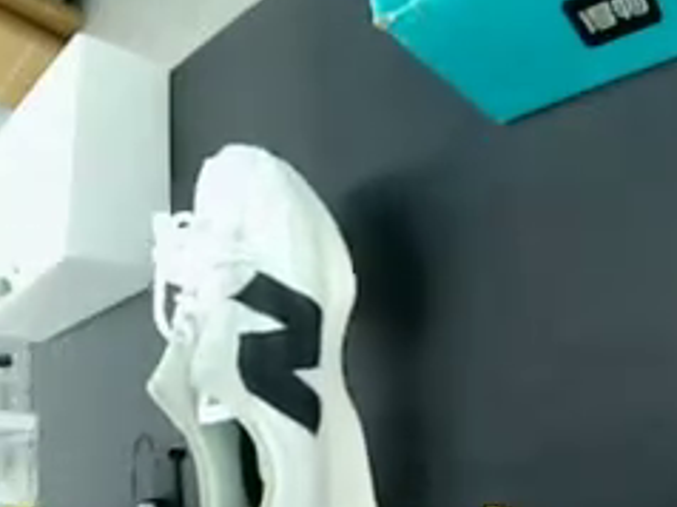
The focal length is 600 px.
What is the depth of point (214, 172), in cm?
43.1
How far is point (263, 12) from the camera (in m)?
0.649
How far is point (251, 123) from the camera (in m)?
0.632
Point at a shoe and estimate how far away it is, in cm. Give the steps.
Pixel: (251, 269)
Endpoints: (163, 361), (341, 345)
Apparent size = sqrt((341 - 163)^2 + (361 - 345)^2) = 179 px
Physical size ≈ 11.8 cm
Distance = focal length * physical size / apparent size = 600 * 11.8 / 179 = 39.6 cm
